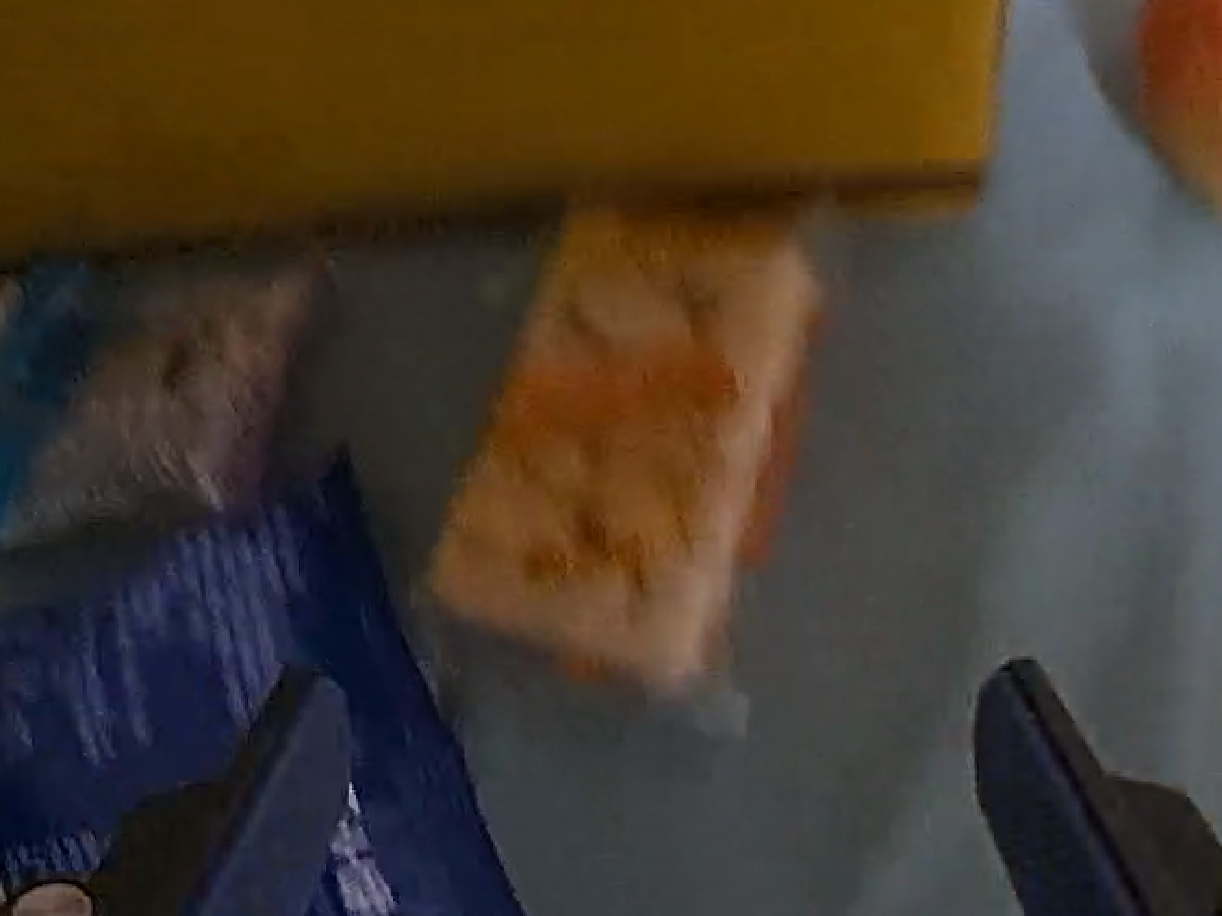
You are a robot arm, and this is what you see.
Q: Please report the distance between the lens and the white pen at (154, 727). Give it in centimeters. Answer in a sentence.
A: I don't see a white pen.
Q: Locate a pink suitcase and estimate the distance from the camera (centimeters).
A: I don't see a pink suitcase.
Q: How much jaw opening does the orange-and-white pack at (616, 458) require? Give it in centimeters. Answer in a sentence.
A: The span of the orange-and-white pack at (616, 458) from edge to edge is 4.8 centimeters.
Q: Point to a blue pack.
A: (210, 699)
